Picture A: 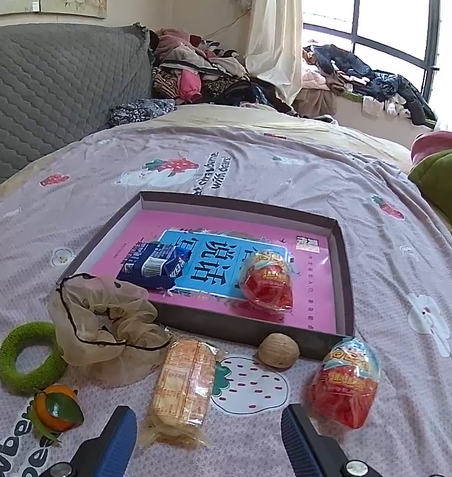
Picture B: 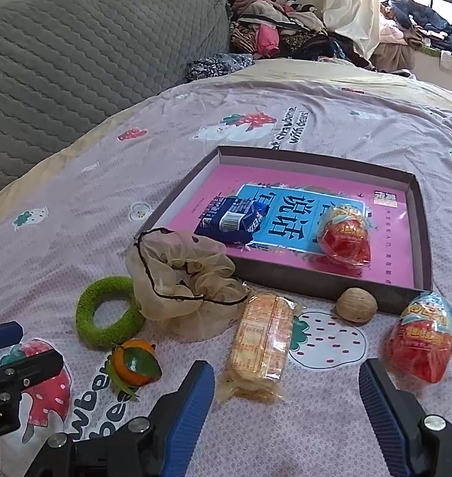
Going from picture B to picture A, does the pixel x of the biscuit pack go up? No
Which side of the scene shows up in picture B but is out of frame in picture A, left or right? Left
